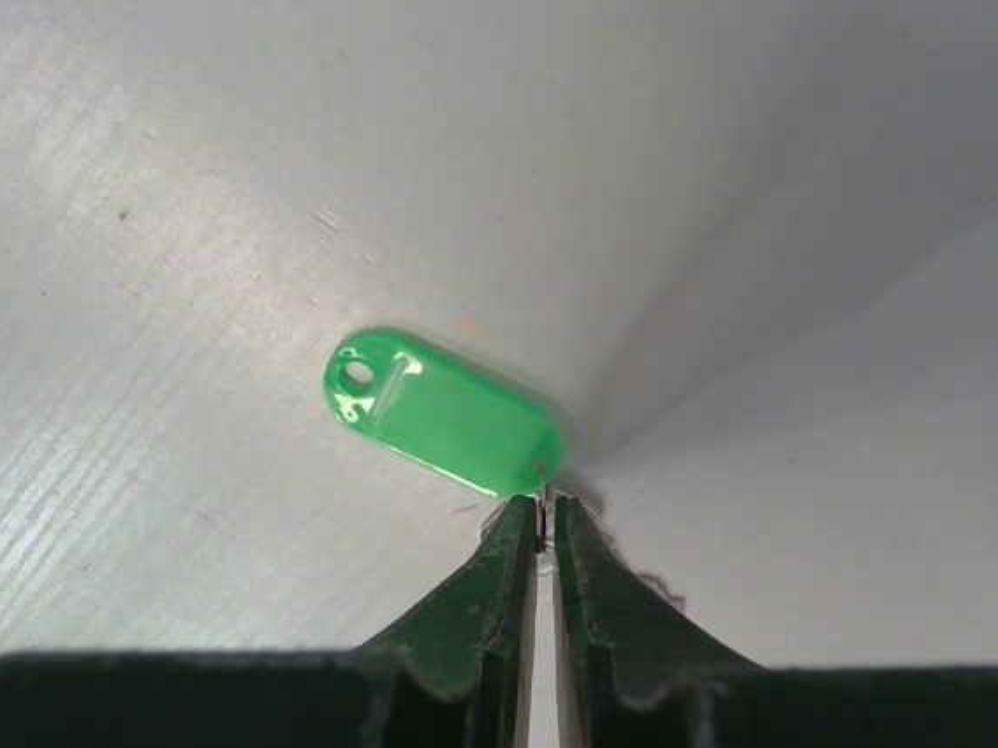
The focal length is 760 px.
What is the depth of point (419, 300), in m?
0.139
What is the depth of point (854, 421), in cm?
15.5
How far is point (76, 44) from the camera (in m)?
0.117
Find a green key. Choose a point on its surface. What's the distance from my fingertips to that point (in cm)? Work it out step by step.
Where the fingertips would meet: pixel (542, 510), depth ≈ 14.9 cm
Green key: pixel (433, 409), depth ≈ 14.6 cm
Ahead = object depth − fingertip depth = 14.6 − 14.9 = -0.3 cm
Right of the fingertips ≈ -2.1 cm
Down from the fingertips ≈ -2.0 cm
Distance = √(ahead² + right² + down²) = √((-0.3)² + (-2.1)² + (-2.0)²) = 2.9 cm
